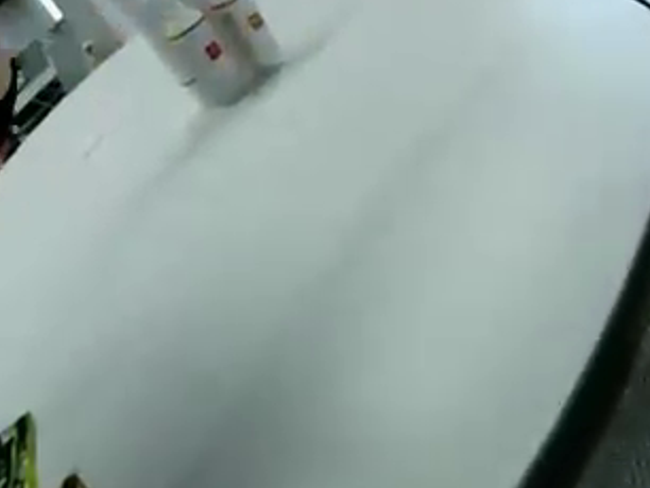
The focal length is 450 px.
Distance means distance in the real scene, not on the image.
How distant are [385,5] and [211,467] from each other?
1.435 ft

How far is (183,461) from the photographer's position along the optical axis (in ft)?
0.575

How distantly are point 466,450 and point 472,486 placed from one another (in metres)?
0.013

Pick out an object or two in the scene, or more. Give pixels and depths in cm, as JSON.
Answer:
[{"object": "skincare bottles", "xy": [202, 24], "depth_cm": 33.8}, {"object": "white table", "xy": [377, 255], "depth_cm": 20.4}]

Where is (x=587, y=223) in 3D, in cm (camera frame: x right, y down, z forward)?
(11.1, -1.3, 17.0)

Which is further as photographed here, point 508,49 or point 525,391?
point 508,49

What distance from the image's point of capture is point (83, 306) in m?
0.288

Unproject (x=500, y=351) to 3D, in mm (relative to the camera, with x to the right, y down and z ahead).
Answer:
(63, 37, 151)

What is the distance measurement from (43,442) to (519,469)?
0.269 m

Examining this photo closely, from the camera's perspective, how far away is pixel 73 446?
0.211 metres

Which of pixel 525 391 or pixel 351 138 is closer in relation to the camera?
pixel 525 391

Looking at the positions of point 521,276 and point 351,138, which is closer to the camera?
point 521,276

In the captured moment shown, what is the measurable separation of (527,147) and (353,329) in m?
0.129

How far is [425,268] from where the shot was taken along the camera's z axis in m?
0.188

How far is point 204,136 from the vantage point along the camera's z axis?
0.364 meters

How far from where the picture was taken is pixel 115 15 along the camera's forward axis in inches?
89.43

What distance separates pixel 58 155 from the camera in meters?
0.592

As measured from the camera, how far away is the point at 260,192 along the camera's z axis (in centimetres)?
27.4
